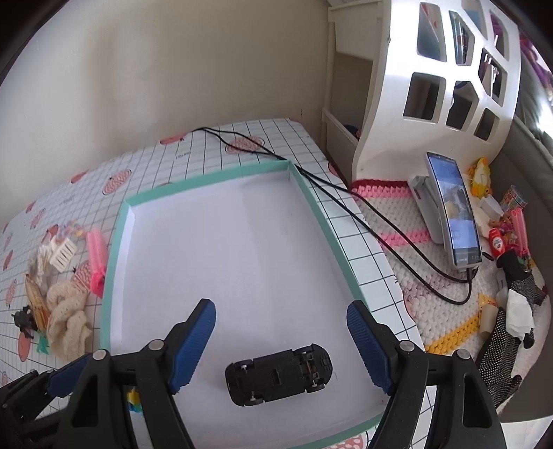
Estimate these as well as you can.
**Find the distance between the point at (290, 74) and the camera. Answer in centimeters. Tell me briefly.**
From where the picture was taken, the point at (290, 74) is about 41.4cm away.

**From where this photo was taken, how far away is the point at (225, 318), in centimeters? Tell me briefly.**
Measured from the camera, the point at (225, 318) is 17.1cm away.

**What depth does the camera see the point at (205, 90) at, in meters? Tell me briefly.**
Seen from the camera, the point at (205, 90) lies at a depth of 0.409m.

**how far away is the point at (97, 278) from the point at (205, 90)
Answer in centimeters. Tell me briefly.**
From the point at (205, 90) to the point at (97, 278) it is 43.8cm.

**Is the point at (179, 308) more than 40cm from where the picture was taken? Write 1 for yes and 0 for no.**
0

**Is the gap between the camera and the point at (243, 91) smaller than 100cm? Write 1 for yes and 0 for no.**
1

